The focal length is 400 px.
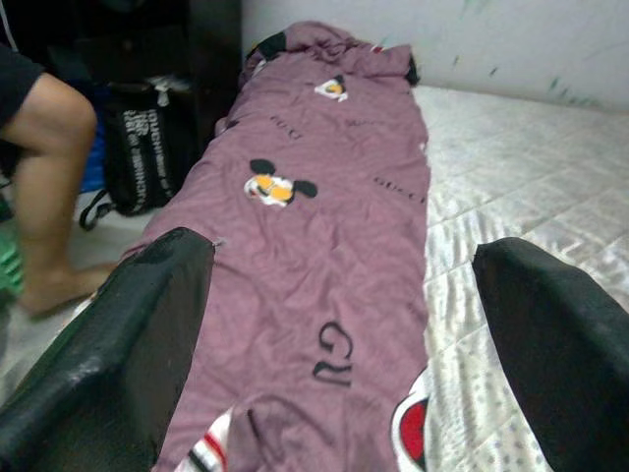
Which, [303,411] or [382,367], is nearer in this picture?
[303,411]

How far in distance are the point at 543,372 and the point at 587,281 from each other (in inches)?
0.72

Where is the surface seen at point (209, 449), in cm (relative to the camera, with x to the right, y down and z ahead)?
(-8.1, 16.9, 31.0)

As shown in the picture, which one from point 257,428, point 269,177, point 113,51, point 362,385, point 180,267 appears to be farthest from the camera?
point 113,51

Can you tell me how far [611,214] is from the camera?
757mm

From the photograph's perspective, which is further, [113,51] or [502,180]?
[113,51]

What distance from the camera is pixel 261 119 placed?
2.931 feet

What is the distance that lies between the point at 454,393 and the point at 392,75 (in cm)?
95.0

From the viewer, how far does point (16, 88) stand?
0.699m

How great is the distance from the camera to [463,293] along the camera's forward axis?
1.859 ft

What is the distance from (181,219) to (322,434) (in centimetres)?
41.8

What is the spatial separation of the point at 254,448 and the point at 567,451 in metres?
0.269

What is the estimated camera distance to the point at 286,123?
88.9cm

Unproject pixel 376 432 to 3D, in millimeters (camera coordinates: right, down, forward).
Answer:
(57, 182, 362)

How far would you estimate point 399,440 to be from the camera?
14.13 inches

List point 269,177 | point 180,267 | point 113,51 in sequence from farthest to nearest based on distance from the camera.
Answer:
1. point 113,51
2. point 269,177
3. point 180,267

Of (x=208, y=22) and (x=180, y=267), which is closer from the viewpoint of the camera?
(x=180, y=267)

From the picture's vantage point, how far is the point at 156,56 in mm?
1001

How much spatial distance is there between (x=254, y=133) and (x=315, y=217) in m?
0.311

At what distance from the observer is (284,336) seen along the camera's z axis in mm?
444

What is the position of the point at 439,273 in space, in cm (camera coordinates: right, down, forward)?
(18.7, 6.3, 59.5)

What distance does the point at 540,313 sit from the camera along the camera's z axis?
74mm

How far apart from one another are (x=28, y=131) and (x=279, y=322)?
2.085ft
